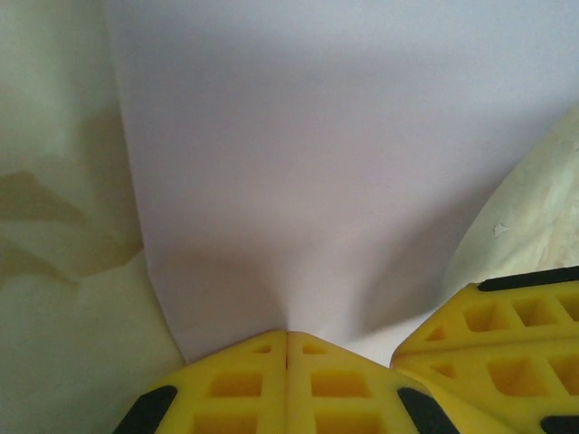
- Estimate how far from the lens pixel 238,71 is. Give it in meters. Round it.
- Roughly 0.06 m.
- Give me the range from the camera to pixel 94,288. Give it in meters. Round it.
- It's about 0.06 m away.
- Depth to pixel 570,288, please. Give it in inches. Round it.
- The camera is 4 in from pixel 570,288.
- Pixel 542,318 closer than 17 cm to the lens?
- yes
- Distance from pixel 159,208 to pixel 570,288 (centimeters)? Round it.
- Estimated: 11 cm.
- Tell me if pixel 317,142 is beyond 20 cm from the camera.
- no
